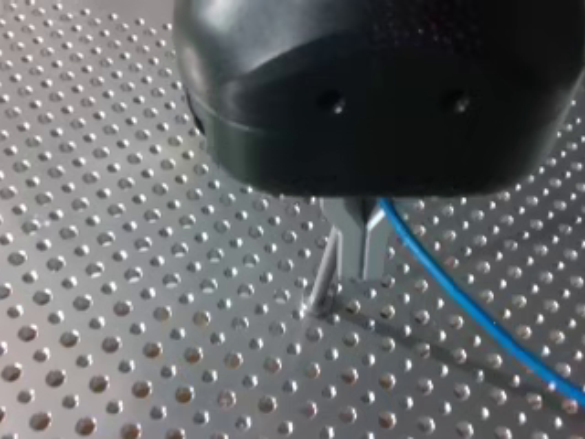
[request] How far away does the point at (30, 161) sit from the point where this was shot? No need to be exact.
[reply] 34 centimeters
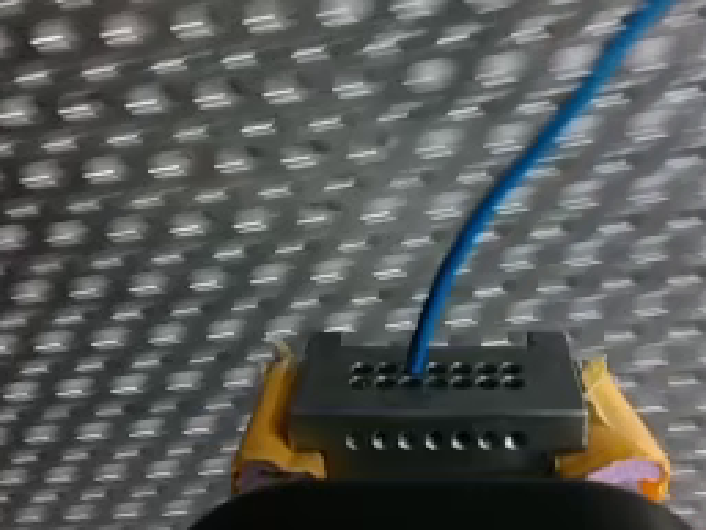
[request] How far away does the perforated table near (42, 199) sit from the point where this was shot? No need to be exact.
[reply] 26 centimeters
